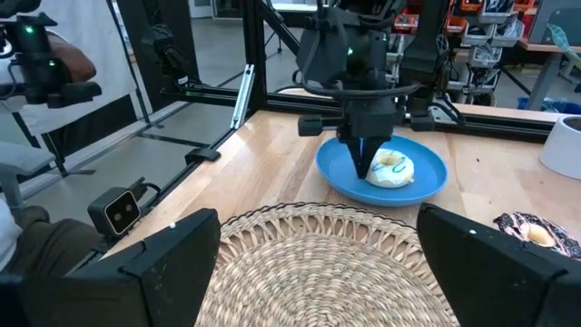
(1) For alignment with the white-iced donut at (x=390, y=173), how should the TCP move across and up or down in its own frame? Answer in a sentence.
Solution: It's 0.128 m to the right and 0.101 m down in the gripper's frame.
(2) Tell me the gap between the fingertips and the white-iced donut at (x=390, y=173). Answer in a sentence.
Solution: The gap from the gripper tips to the white-iced donut at (x=390, y=173) is around 0.330 m.
